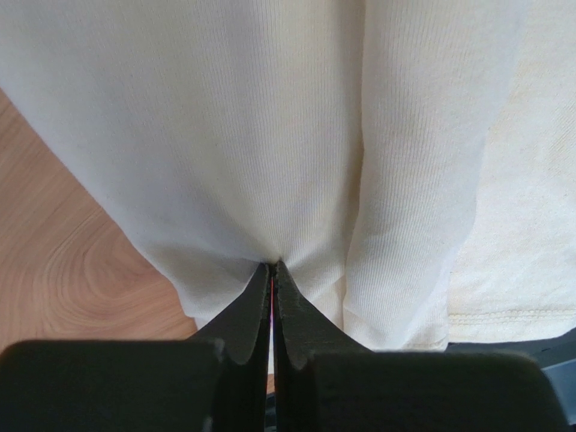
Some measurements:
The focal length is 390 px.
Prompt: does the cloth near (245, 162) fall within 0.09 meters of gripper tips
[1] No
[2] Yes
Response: 2

